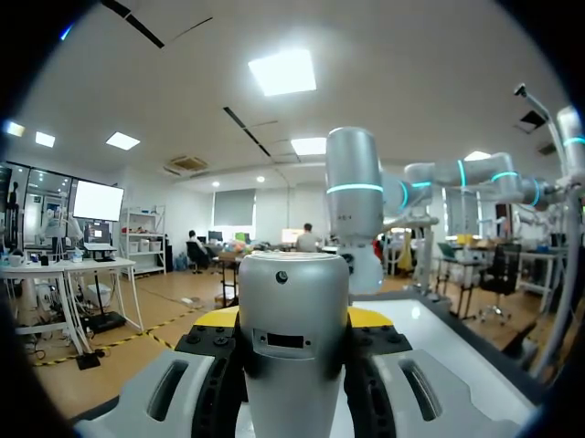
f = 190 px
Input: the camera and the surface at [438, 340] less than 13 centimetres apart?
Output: no
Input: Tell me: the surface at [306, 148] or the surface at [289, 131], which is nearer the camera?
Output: the surface at [289, 131]
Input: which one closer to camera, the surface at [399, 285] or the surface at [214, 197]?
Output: the surface at [399, 285]
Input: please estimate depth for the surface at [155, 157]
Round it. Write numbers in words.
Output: three hundred six centimetres
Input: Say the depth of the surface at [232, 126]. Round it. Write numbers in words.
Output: two hundred fifty-two centimetres
